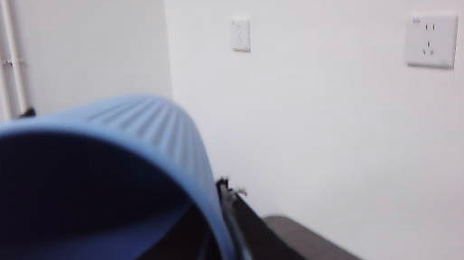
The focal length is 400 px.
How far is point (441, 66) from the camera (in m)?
0.68
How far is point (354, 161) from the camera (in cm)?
87.8
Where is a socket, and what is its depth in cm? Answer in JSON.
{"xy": [431, 40], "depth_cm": 68.0}
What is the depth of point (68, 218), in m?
0.17
